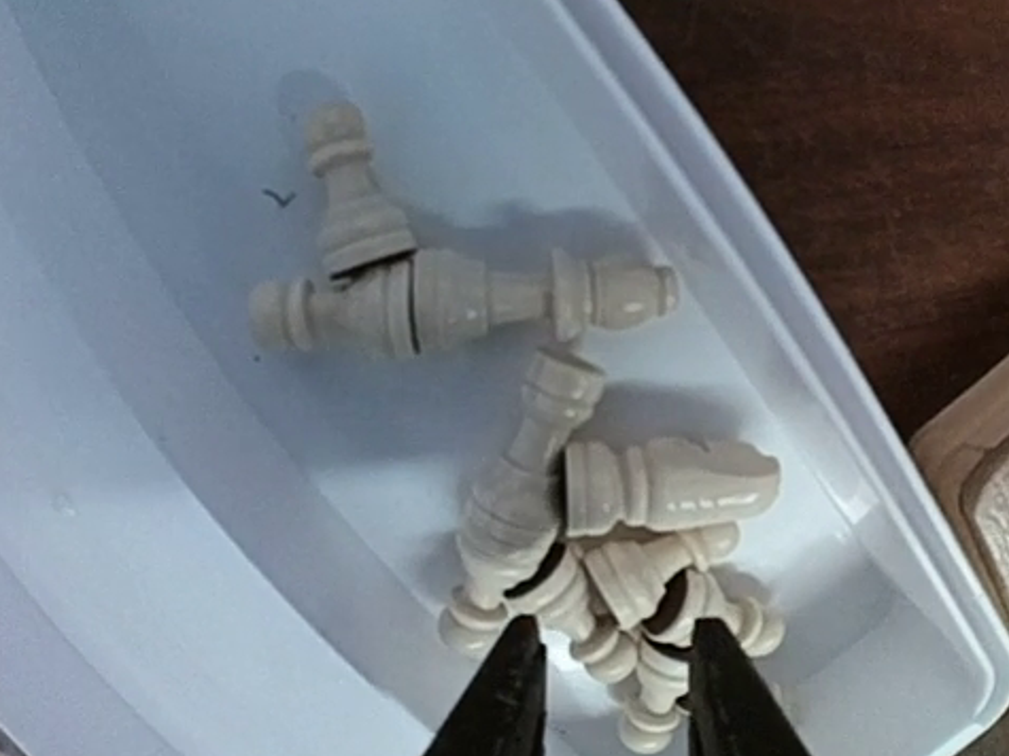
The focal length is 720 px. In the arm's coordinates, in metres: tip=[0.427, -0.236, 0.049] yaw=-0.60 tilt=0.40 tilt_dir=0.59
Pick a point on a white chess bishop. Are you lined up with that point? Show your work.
White chess bishop: at (665, 485)
Going straight down, the gripper lands at: (598, 573)
Error right in the picture ≈ 0.011 m
Error up in the picture ≈ 0.018 m
Picture right, in the arm's axes = (cos(yaw), sin(yaw)) = (cos(-0.60), sin(-0.60)) = (0.825, -0.565)
Picture up, in the arm's axes = (-sin(yaw), cos(yaw)) = (0.565, 0.825)
Move = error right × picture right + error up × picture up = 0.011 × (0.825, -0.565) + 0.018 × (0.565, 0.825) = (0.019, 0.009) m
Goal = tip + move = (0.427, -0.236) + (0.019, 0.009) = (0.446, -0.227) m
Length of the move = √(0.019² + 0.009²) = 0.021 m
Lined up (within 0.02 m)? 0.021 ≥ 0.02, so no
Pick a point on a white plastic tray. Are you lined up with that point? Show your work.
White plastic tray: at (183, 555)
Going straight down, the gripper lands at: (598, 573)
Error right in the picture ≈ -0.081 m
Error up in the picture ≈ -0.002 m
Picture right, in the arm's axes = (cos(yaw), sin(yaw)) = (cos(-0.60), sin(-0.60)) = (0.825, -0.565)
Picture up, in the arm's axes = (-sin(yaw), cos(yaw)) = (0.565, 0.825)
Move = error right × picture right + error up × picture up = -0.081 × (0.825, -0.565) + (-0.002) × (0.565, 0.825) = (-0.068, 0.044) m
Goal = tip + move = (0.427, -0.236) + (-0.068, 0.044) = (0.359, -0.192) m
Length of the move = √((-0.068)² + 0.044²) = 0.081 m
Lined up (within 0.02 m)? 0.081 ≥ 0.02, so no
